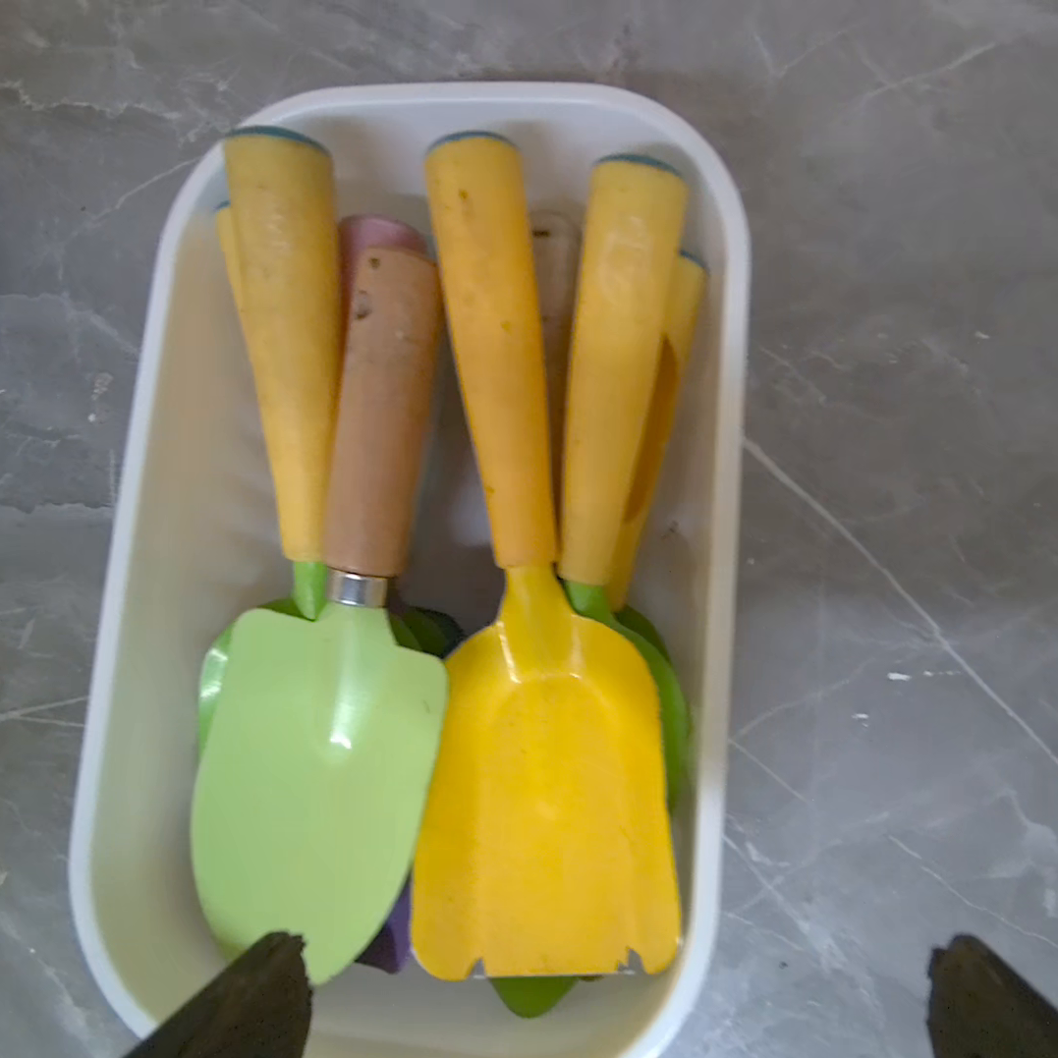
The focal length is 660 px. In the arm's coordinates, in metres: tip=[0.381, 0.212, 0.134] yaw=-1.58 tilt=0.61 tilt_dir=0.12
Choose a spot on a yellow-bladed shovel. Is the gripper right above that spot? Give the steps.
Yellow-bladed shovel: pixel (546, 774)
Spot straight below the gripper: (629, 844)
Error right in the picture ~ -0.023 m
Error up in the picture ~ 0.016 m
Picture right, in the arm's axes = (cos(yaw), sin(yaw)) = (cos(-1.58), sin(-1.58)) = (-0.009, -1.000)
Picture up, in the arm's axes = (-sin(yaw), cos(yaw)) = (1.000, -0.009)
Move = error right * picture right + error up * picture up = -0.023 * (-0.009, -1.000) + 0.016 * (1.000, -0.009) = (0.016, 0.023) m
New position = tip + move = (0.381, 0.212) + (0.016, 0.023) = (0.397, 0.235) m
Length of the move = sqrt(0.016**2 + 0.023**2) = 0.028 m
Lined up (within 0.02 m)? 0.028 >= 0.02, so no
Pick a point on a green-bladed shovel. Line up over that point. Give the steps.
Green-bladed shovel: pixel (317, 774)
Spot straight below the gripper: (629, 844)
Error right in the picture ~ -0.090 m
Error up in the picture ~ 0.014 m
Picture right, in the arm's axes = (cos(yaw), sin(yaw)) = (cos(-1.58), sin(-1.58)) = (-0.009, -1.000)
Picture up, in the arm's axes = (-sin(yaw), cos(yaw)) = (1.000, -0.009)
Move = error right * picture right + error up * picture up = -0.090 * (-0.009, -1.000) + 0.014 * (1.000, -0.009) = (0.015, 0.090) m
New position = tip + move = (0.381, 0.212) + (0.015, 0.090) = (0.396, 0.302) m
Length of the move = sqrt(0.015**2 + 0.090**2) = 0.091 m
Lined up before moving (within 0.02 m)? 0.091 >= 0.02, so no
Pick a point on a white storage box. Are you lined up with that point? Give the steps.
White storage box: pixel (726, 410)
Spot straight below the gripper: (629, 844)
Error right in the picture ~ 0.026 m
Error up in the picture ~ 0.105 m
Picture right, in the arm's axes = (cos(yaw), sin(yaw)) = (cos(-1.58), sin(-1.58)) = (-0.009, -1.000)
Picture up, in the arm's axes = (-sin(yaw), cos(yaw)) = (1.000, -0.009)
Move = error right * picture right + error up * picture up = 0.026 * (-0.009, -1.000) + 0.105 * (1.000, -0.009) = (0.105, -0.027) m
New position = tip + move = (0.381, 0.212) + (0.105, -0.027) = (0.486, 0.185) m
Length of the move = sqrt(0.105**2 + (-0.027)**2) = 0.108 m
Lined up (within 0.02 m)? 0.108 >= 0.02, so no
